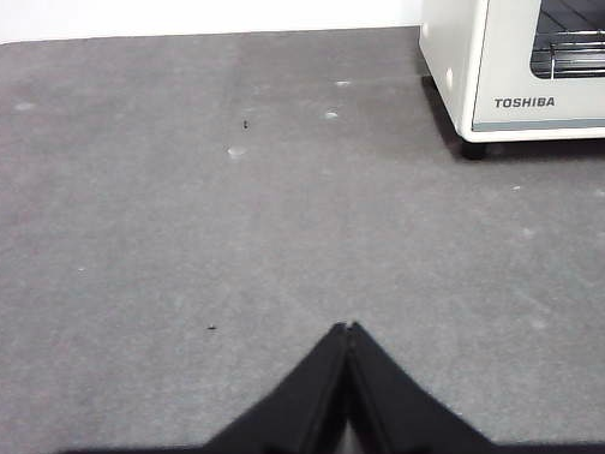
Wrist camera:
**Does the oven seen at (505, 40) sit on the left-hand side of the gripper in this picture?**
no

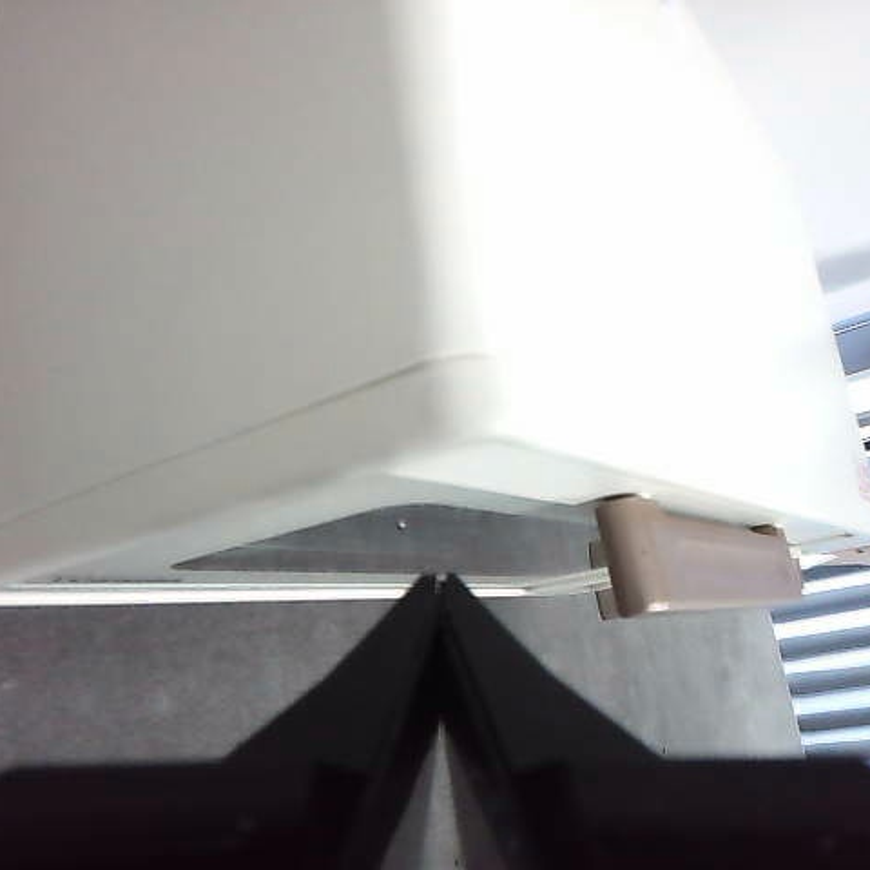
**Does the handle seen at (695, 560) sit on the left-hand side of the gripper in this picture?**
no

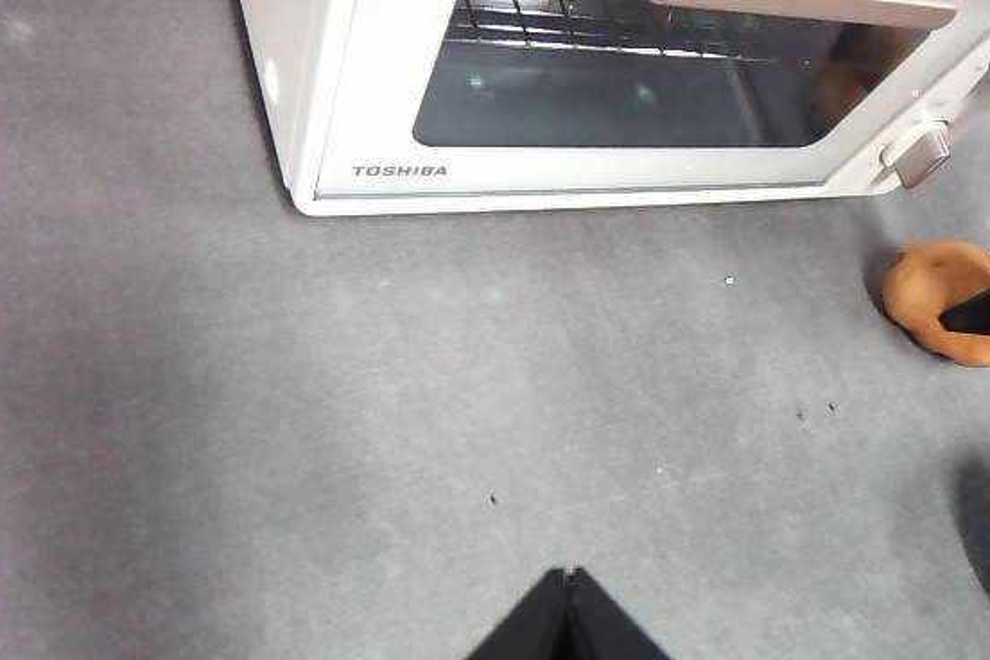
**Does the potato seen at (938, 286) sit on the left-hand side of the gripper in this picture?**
no

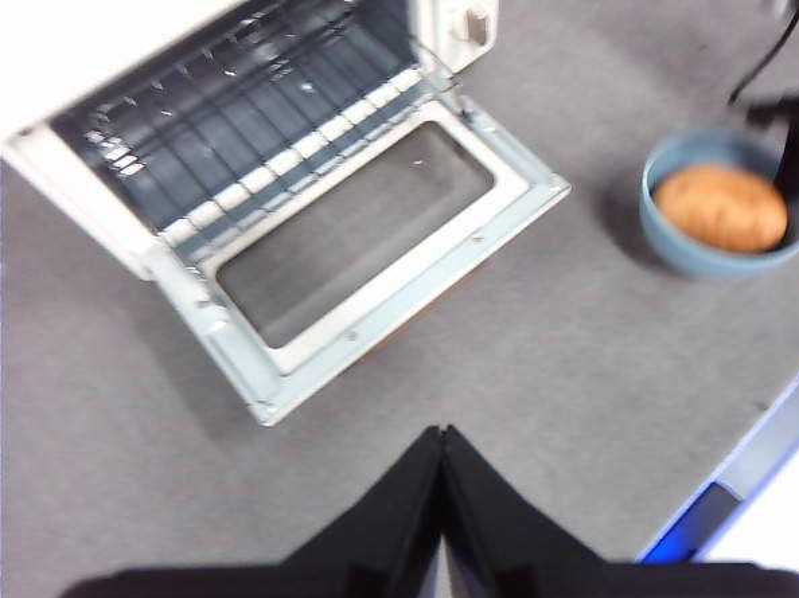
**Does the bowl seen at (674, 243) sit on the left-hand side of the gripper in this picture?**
no

